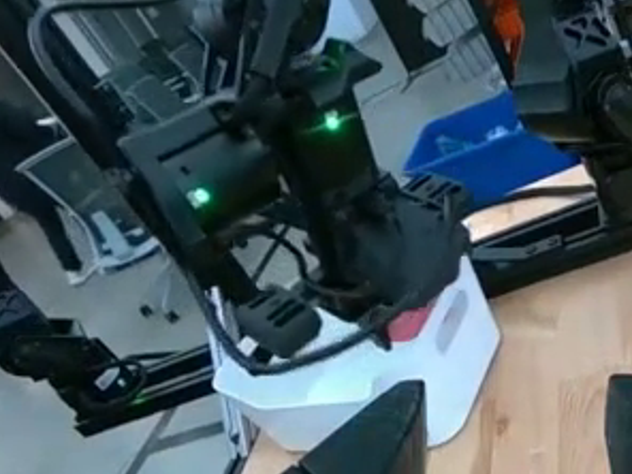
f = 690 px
Question: Depth of the surface at column 144, row 302 from the viewer in cm? Roughly is fine.
Answer: 380

Question: What is the distance between the surface at column 453, row 434 and the surface at column 596, row 267, measured point to point in cm? Roughly is fine.
Answer: 18

Question: Which is further into the scene, the surface at column 161, row 334 or the surface at column 453, row 434?
Answer: surface at column 161, row 334

Question: What's the camera depth reading for the surface at column 596, row 267 in cm? Roughly is fine.
Answer: 52

Question: How far away from the viewer does the surface at column 445, row 411 sit in cm? Roughly is fine.
Answer: 46

